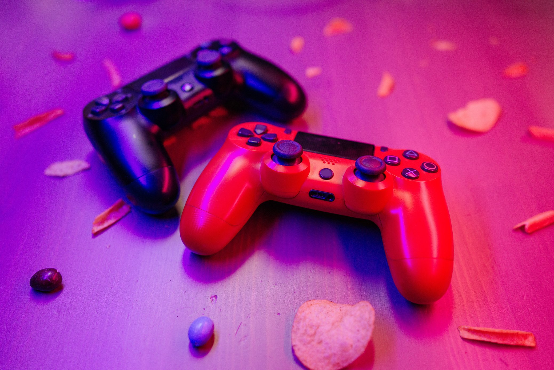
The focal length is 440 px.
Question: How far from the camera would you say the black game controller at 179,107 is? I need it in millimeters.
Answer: approximately 312 millimeters

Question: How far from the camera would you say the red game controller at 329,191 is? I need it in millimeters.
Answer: approximately 266 millimeters

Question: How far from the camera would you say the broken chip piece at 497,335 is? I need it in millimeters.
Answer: approximately 249 millimeters

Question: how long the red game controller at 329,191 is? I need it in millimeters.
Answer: approximately 154 millimeters

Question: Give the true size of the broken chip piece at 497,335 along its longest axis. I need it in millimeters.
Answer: approximately 44 millimeters

